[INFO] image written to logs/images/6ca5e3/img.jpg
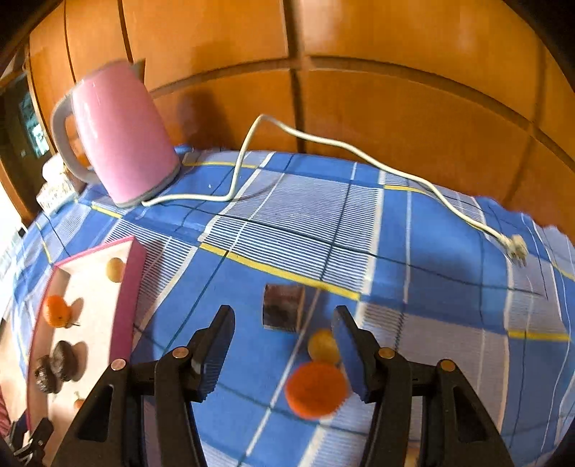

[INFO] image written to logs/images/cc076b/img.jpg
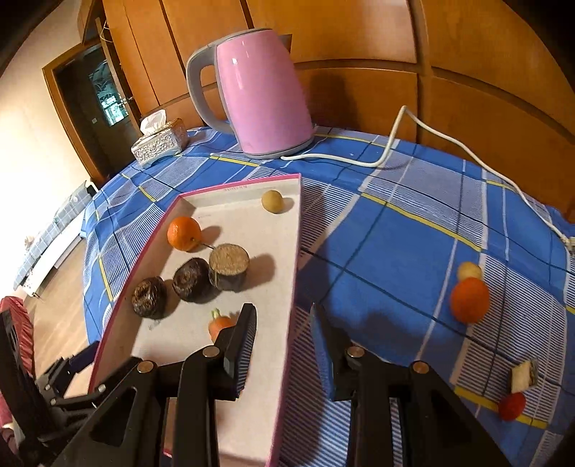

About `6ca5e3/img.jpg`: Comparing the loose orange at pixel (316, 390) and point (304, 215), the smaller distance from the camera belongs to the loose orange at pixel (316, 390).
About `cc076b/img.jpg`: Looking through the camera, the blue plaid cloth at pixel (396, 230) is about 9 inches away.
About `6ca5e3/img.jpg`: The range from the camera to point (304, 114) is 12 inches.
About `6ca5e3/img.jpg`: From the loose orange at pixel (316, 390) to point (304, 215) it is 7 inches.
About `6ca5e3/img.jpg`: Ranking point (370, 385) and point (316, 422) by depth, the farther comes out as point (316, 422).
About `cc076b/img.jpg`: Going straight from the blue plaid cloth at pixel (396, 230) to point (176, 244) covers 10 inches.
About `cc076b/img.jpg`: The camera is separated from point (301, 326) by 7 inches.
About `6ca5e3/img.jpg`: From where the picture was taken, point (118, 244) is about 8 inches away.
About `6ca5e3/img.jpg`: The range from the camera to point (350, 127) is 11 inches.
